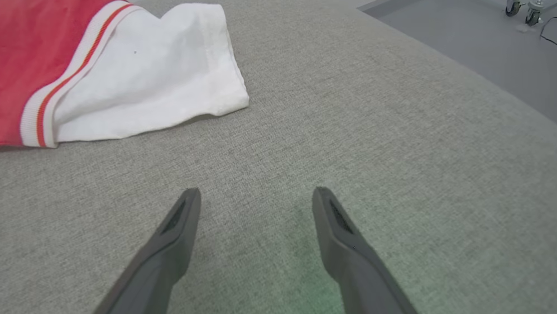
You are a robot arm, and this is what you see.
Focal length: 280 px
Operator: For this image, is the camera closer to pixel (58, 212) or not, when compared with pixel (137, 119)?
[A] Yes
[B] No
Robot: A
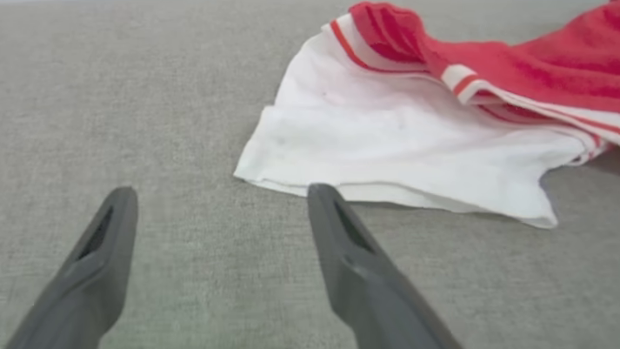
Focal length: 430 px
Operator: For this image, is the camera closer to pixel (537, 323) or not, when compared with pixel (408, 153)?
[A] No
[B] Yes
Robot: B
